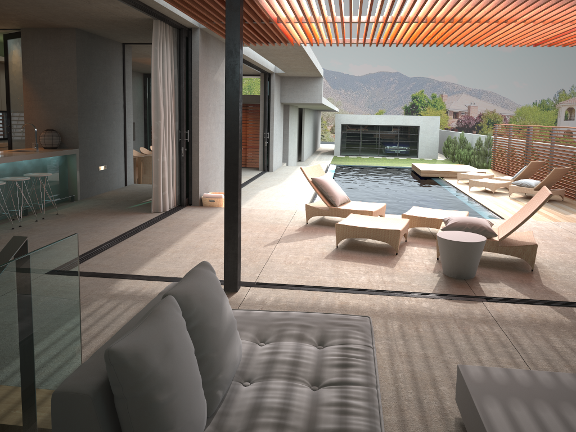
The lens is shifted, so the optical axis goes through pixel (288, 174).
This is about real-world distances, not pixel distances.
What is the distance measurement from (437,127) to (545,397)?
3159cm

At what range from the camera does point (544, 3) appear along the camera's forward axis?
516 centimetres

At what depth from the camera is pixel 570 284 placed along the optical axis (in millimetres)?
4778

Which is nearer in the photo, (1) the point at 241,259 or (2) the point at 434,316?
(2) the point at 434,316

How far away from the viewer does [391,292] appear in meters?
4.41

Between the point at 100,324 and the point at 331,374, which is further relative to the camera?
the point at 100,324

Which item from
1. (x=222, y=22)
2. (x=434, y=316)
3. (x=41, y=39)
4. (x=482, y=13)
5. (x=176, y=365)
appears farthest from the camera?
(x=41, y=39)

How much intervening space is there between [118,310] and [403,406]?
229 centimetres

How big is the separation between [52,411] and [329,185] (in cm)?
598

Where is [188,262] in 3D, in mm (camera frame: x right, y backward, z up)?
(-1044, -5226, -932)

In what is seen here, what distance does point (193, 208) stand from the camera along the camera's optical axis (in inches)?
324

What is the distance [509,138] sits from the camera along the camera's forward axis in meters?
16.9

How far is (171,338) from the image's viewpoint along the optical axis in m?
1.59

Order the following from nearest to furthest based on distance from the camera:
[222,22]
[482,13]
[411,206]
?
[482,13]
[222,22]
[411,206]

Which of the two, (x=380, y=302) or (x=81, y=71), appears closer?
(x=380, y=302)

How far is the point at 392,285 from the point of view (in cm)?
465

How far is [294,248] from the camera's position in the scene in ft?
19.3

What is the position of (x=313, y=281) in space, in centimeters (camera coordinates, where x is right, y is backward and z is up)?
(24, -472, -102)

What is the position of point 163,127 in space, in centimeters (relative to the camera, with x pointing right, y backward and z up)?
(-193, -774, 73)

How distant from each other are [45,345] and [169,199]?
6114 mm

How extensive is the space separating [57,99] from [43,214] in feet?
7.37

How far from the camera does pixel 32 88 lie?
339 inches

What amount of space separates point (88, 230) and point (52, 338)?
468cm
